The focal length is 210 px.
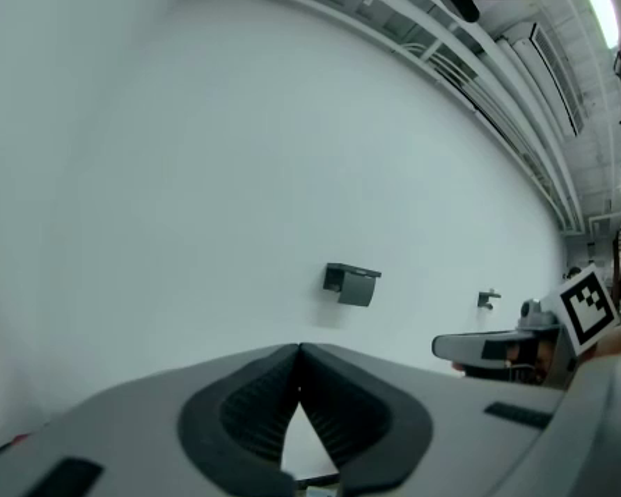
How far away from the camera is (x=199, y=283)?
1.976 ft

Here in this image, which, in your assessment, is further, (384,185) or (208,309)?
(384,185)

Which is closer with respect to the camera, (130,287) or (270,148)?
(130,287)

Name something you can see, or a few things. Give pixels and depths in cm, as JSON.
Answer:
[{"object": "dark holder", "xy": [351, 283], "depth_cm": 68.6}]

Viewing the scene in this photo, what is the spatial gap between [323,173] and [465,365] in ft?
2.413

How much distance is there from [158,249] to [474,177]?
177.6cm

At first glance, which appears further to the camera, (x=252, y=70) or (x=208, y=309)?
(x=252, y=70)

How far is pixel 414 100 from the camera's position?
1034mm

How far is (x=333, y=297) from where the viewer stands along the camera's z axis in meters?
0.765

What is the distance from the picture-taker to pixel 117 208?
511mm

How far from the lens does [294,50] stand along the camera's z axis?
771 mm

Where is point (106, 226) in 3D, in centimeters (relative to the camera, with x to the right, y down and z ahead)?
(-64.5, -6.7, 49.5)

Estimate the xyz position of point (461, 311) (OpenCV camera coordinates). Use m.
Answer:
(0.868, 0.362, 1.055)

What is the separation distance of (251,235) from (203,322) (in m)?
0.319

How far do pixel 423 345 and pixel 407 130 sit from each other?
110.4cm

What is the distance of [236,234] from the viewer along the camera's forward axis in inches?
25.65

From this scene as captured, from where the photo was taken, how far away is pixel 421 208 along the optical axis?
3.152 ft

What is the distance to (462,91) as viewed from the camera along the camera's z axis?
118.6 cm
